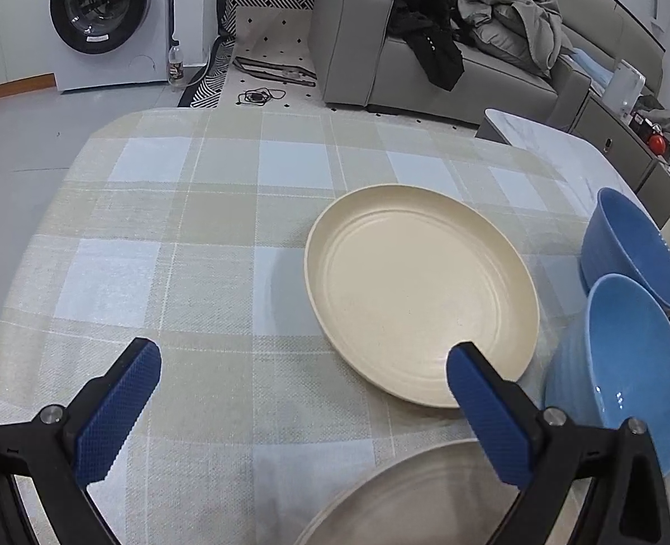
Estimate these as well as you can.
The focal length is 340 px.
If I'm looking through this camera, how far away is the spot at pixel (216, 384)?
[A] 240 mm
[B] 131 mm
A
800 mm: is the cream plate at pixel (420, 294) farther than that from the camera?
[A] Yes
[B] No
B
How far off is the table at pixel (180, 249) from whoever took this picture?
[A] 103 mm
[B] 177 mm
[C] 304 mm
C
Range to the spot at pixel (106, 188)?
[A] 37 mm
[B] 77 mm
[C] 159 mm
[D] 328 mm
D
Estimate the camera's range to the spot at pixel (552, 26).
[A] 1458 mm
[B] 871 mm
A
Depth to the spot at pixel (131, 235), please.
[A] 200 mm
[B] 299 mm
B
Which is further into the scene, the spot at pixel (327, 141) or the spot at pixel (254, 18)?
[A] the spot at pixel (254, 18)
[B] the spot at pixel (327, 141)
A
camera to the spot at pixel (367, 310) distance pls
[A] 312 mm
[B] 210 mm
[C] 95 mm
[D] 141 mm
A
